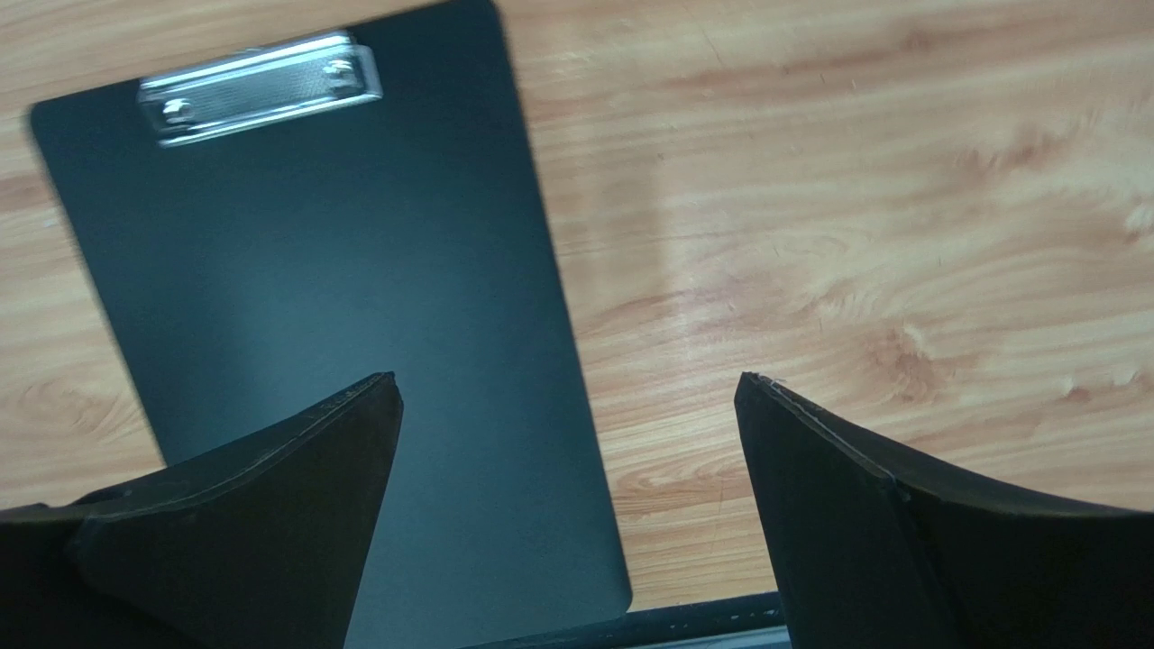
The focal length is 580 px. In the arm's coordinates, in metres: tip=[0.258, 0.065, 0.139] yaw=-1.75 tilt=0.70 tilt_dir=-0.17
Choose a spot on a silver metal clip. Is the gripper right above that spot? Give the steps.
Silver metal clip: pixel (274, 84)
Going straight down, the gripper lands at: (573, 309)
Error right in the image ~ -0.131 m
Error up in the image ~ 0.102 m
Image right, in the arm's axes = (cos(yaw), sin(yaw)) = (cos(-1.75), sin(-1.75)) = (-0.178, -0.984)
Image up, in the arm's axes = (-sin(yaw), cos(yaw)) = (0.984, -0.178)
Move = error right * image right + error up * image up = -0.131 * (-0.178, -0.984) + 0.102 * (0.984, -0.178) = (0.124, 0.111) m
Target = tip + move = (0.258, 0.065) + (0.124, 0.111) = (0.382, 0.176) m
Length of the move = sqrt(0.124**2 + 0.111**2) = 0.166 m
Lined up (within 0.02 m)? 0.166 >= 0.02, so no
